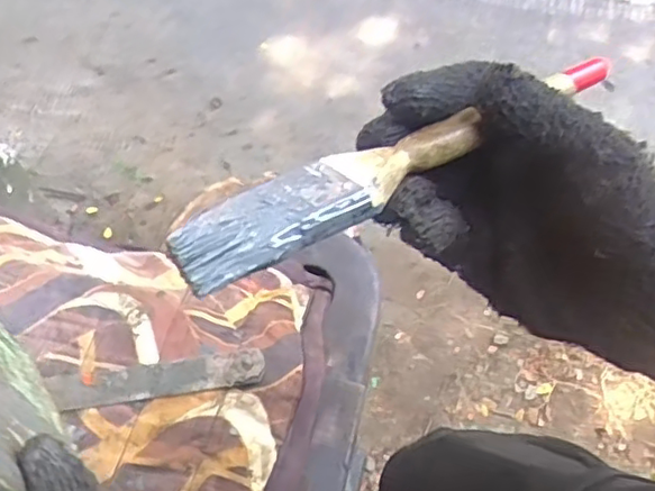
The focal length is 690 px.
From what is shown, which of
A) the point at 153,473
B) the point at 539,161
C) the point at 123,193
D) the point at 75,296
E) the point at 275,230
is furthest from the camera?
the point at 123,193

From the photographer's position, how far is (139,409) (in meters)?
0.432

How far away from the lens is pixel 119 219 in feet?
5.004

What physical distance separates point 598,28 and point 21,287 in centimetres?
203.5

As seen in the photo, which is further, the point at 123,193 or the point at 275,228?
the point at 123,193

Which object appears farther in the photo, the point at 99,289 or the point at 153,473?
the point at 99,289

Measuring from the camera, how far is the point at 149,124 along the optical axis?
5.186 ft

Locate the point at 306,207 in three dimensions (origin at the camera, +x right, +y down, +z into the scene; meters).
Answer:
(-0.008, -0.014, 0.249)

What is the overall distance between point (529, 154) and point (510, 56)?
1869mm

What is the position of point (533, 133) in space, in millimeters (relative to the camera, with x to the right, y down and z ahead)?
(79, -43, 268)

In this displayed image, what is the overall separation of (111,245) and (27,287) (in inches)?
42.83

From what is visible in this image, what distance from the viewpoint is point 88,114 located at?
5.102ft

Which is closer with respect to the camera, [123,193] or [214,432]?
[214,432]

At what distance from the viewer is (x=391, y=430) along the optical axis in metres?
1.357

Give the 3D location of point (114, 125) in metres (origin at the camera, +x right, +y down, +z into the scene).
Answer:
(-0.484, -0.272, 1.566)

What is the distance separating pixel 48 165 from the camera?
148.0cm

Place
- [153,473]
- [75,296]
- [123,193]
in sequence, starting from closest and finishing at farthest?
[153,473], [75,296], [123,193]

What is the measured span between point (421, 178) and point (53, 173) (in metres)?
1.360

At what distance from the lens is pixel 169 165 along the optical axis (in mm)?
1526

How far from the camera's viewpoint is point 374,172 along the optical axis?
25.8cm

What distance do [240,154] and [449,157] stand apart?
4.427 feet

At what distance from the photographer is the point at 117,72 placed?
163.0cm

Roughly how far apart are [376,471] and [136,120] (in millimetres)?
925
